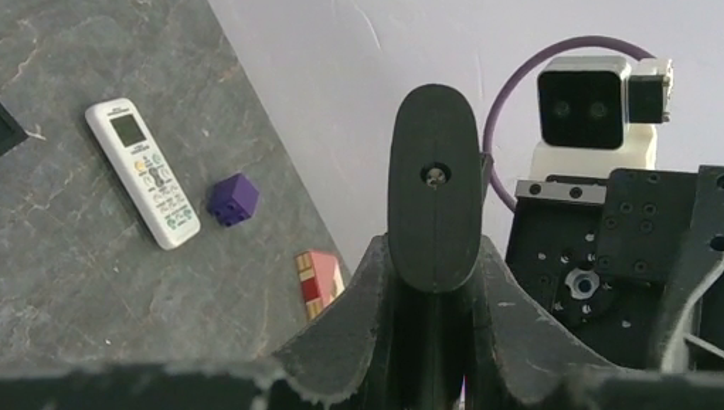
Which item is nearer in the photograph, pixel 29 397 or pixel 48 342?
pixel 29 397

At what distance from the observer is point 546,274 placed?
274 millimetres

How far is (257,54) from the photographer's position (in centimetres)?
82.5

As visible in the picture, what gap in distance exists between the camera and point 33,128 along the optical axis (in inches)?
18.88

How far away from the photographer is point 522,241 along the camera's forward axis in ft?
0.95

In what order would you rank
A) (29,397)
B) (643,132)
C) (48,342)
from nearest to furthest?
(29,397) < (643,132) < (48,342)

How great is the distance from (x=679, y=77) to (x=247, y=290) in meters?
0.56

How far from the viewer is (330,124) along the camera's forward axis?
0.83m

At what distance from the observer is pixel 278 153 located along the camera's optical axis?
31.18 inches

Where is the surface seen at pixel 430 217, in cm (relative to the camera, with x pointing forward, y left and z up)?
(9.6, -1.1, -0.2)

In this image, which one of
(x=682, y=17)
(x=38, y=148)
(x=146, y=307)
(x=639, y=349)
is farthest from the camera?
(x=682, y=17)

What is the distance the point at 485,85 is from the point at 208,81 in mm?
332

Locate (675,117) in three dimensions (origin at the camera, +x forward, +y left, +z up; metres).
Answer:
(0.711, -0.388, 0.109)

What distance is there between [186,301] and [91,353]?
4.24 inches

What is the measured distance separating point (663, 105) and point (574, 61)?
48 millimetres

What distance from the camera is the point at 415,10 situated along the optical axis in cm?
75.5

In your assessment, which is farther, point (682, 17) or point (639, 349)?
point (682, 17)

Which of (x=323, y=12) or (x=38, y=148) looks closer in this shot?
(x=38, y=148)

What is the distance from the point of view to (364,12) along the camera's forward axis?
2.530ft

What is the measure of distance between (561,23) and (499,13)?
0.254 feet

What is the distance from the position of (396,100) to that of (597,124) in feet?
1.73

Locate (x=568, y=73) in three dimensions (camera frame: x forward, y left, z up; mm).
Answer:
(281, -99, 63)

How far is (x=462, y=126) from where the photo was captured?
0.324 ft
